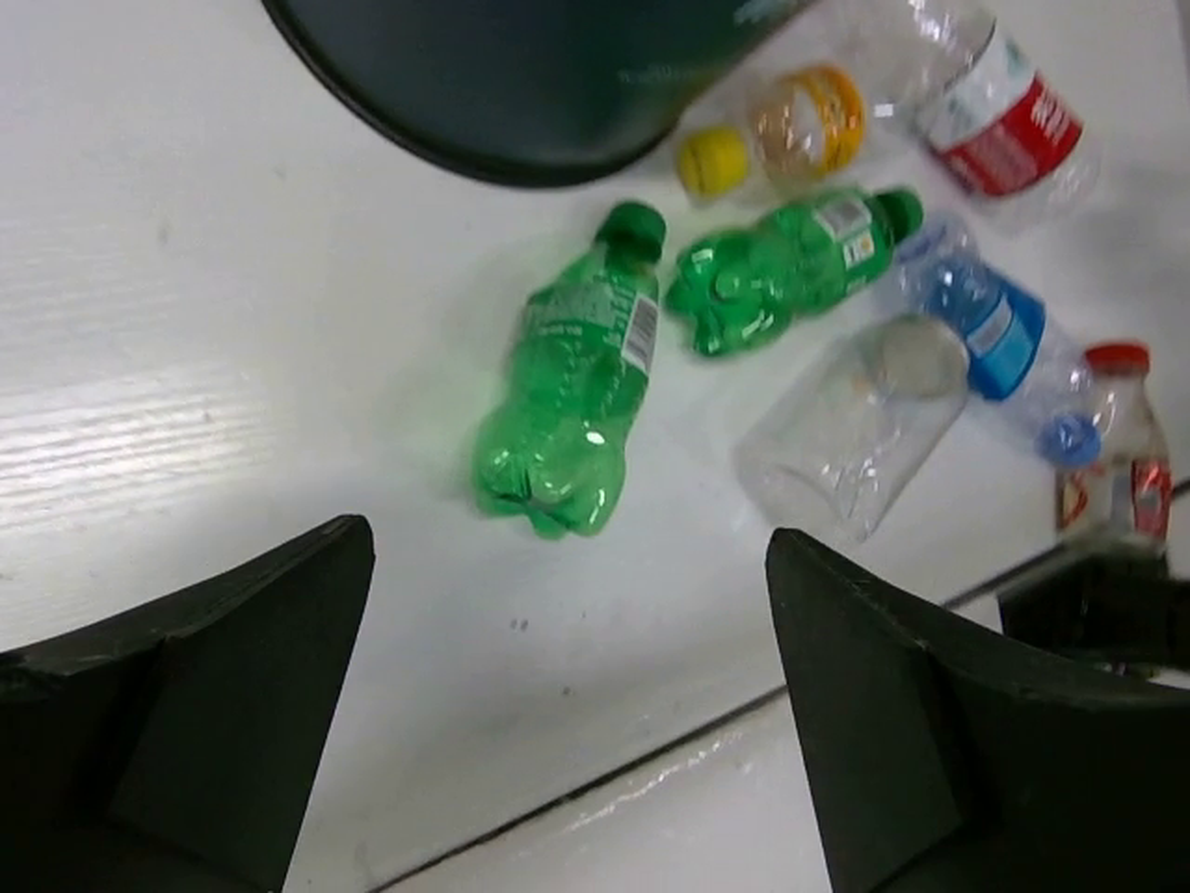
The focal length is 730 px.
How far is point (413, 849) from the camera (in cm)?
30.1
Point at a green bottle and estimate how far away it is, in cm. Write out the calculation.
Pixel: (547, 466)
Edges: (513, 352), (645, 382)
Span in pixels = √((645 − 513)² + (382 − 352)²) = 135 px
Physical span ≈ 5.5 cm
Distance from the camera = focal length × physical span / span in pixels = 730 × 5.5 / 135 = 29.7 cm
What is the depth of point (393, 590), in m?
0.302
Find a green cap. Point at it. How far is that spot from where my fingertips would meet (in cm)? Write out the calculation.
Where the fingertips would meet: pixel (565, 535), depth ≈ 14.9 cm
Green cap: pixel (634, 222), depth ≈ 33.6 cm
Ahead = object depth − fingertip depth = 33.6 − 14.9 = 18.7 cm
Right of the fingertips ≈ 2.4 cm
Down from the fingertips ≈ -12.3 cm
Straight-line distance = √(ahead² + right² + down²) = √(18.7² + 2.4² + (-12.3)²) = 22.5 cm
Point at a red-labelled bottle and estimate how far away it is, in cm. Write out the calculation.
Pixel: (1118, 501)
Edges: (1114, 343), (1114, 540)
Span in pixels = 540 − 343 = 197 px
Physical span ≈ 14.1 cm
Distance from the camera = focal length × physical span / span in pixels = 730 × 14.1 / 197 = 52.2 cm
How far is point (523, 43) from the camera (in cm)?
23.8
